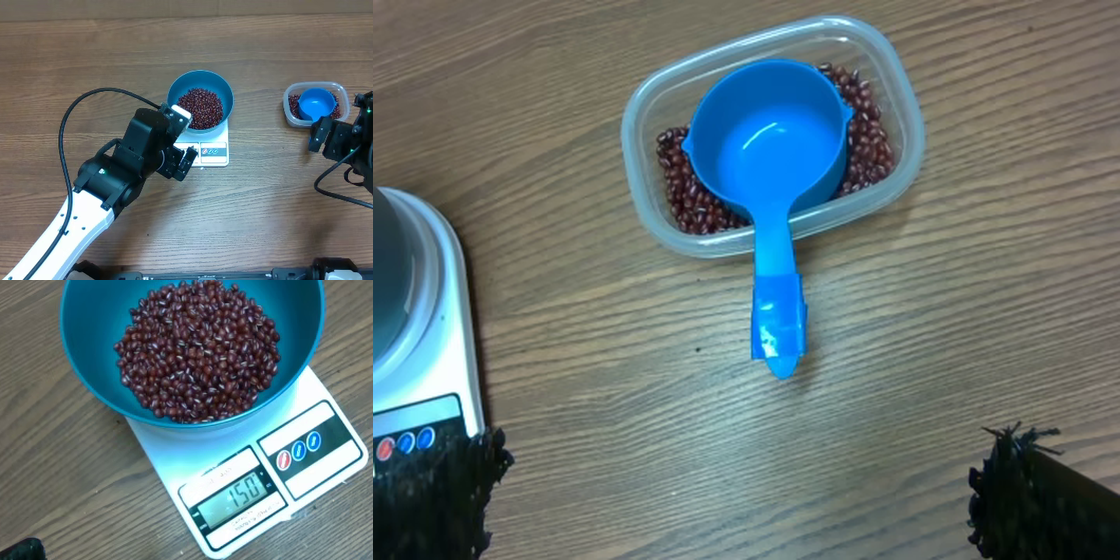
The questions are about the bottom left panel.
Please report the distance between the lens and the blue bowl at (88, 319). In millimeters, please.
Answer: It's about 252mm away.
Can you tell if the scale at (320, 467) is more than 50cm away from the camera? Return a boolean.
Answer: false
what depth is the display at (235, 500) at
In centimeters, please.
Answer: 26.0cm, roughly.
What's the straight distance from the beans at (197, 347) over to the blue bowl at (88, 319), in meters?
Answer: Approximately 0.080m.
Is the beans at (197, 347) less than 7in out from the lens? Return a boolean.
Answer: false
